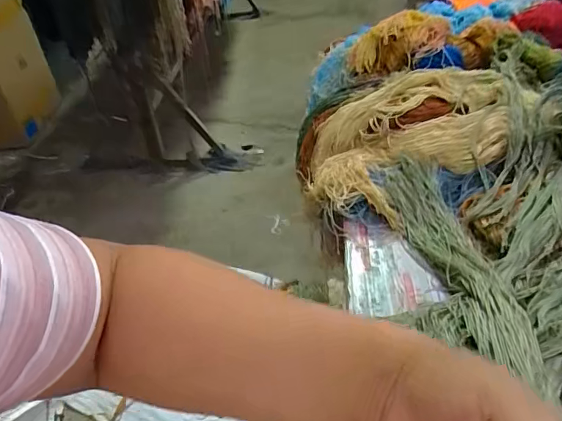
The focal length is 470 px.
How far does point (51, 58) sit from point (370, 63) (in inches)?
66.62

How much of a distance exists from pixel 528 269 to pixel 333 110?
33.3 cm

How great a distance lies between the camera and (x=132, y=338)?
31.2cm

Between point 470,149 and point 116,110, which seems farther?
point 116,110

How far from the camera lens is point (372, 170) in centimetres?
57.3

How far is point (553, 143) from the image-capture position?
21.05 inches

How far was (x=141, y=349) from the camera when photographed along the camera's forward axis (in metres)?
0.31

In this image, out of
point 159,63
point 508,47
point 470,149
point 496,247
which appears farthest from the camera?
point 159,63

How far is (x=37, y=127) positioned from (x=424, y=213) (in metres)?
1.95

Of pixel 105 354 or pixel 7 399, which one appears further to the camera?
pixel 105 354

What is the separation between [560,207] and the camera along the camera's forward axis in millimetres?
472

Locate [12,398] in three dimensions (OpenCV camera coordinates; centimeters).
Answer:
(-14.0, 9.8, 24.4)

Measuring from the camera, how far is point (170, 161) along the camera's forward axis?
1.77 metres

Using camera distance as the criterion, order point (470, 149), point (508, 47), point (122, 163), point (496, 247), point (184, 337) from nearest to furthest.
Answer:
point (184, 337) < point (496, 247) < point (470, 149) < point (508, 47) < point (122, 163)

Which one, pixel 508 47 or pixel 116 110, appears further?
pixel 116 110

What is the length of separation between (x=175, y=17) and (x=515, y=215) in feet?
3.99

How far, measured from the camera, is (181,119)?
171.3 centimetres

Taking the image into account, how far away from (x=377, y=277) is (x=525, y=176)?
0.21 metres

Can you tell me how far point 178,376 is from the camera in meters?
0.30

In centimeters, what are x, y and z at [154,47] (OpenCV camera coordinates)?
(-40.5, -52.2, 150.0)

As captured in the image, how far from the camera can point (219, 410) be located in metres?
0.30

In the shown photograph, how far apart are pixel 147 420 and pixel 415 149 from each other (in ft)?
2.59

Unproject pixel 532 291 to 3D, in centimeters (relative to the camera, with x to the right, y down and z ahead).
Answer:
(22.8, 7.3, 42.5)
